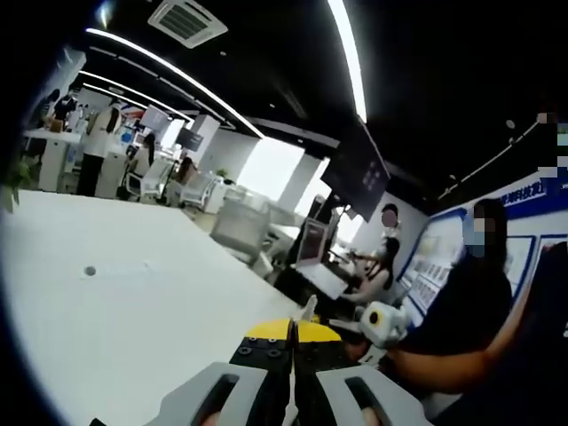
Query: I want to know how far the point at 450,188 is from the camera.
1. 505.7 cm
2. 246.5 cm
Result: 2. 246.5 cm
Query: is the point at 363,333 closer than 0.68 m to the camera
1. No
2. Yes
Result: 2. Yes
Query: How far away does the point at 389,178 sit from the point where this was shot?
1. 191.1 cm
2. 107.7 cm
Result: 2. 107.7 cm
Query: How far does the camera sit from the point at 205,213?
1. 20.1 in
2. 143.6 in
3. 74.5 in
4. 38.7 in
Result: 2. 143.6 in
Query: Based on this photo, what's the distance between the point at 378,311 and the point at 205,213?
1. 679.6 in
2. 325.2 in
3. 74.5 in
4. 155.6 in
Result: 4. 155.6 in
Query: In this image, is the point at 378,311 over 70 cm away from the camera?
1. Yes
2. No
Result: 2. No
